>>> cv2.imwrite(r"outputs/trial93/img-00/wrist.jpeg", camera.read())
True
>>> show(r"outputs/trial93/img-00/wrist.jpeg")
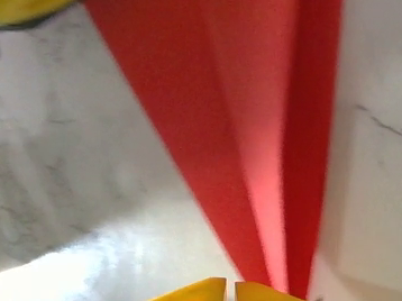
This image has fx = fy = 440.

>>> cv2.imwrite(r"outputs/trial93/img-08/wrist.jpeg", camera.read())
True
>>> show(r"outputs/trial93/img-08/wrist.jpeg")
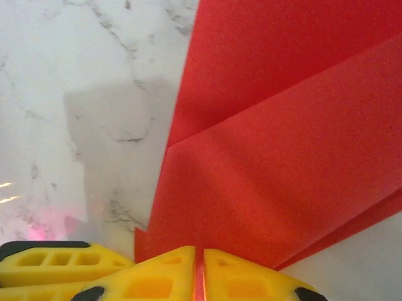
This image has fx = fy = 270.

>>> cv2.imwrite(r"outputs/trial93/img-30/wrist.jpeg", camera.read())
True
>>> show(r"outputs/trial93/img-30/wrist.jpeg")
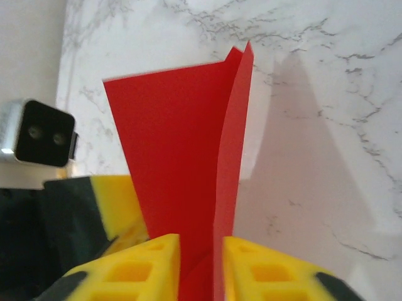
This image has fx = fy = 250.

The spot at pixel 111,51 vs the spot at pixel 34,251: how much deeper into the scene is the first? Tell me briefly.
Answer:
Roughly 19.1 centimetres.
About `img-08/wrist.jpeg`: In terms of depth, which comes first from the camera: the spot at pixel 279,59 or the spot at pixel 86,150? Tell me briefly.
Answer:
The spot at pixel 279,59 sits closer.
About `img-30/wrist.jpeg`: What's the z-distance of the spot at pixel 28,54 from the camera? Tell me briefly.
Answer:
Roughly 52.7 centimetres from the viewpoint.
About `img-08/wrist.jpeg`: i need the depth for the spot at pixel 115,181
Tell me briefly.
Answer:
The spot at pixel 115,181 sits about 12.2 centimetres away.
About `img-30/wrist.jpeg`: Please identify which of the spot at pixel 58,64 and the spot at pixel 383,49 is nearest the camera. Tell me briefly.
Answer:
That's the spot at pixel 383,49.
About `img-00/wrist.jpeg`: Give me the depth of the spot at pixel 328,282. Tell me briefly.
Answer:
9.7 centimetres.
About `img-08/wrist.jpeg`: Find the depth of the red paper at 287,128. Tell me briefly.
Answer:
Roughly 6.6 centimetres from the viewpoint.
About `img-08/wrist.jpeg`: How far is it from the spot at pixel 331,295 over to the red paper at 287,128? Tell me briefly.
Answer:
4.8 centimetres or so.
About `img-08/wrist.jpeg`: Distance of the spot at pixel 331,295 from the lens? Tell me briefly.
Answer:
7.2 centimetres, roughly.
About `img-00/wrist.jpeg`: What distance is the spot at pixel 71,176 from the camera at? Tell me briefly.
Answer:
15.9 centimetres.
